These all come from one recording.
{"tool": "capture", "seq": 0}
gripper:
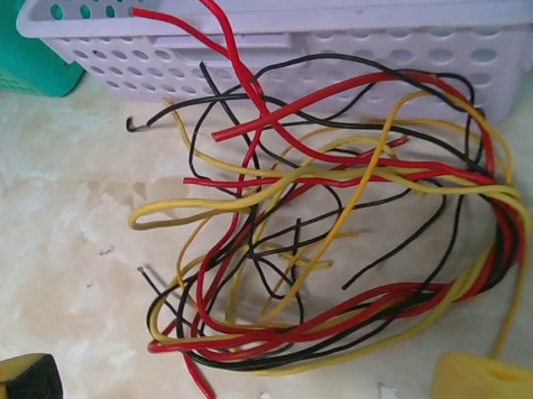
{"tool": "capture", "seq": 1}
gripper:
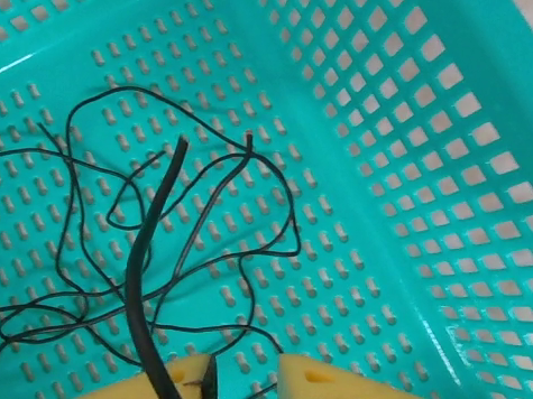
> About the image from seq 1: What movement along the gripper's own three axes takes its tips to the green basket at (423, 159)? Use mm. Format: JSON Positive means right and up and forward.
{"right_mm": 69, "up_mm": 16, "forward_mm": 92}
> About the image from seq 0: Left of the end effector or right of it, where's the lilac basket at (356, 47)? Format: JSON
{"answer": "right"}
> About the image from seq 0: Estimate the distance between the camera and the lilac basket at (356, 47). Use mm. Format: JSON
{"answer_mm": 177}
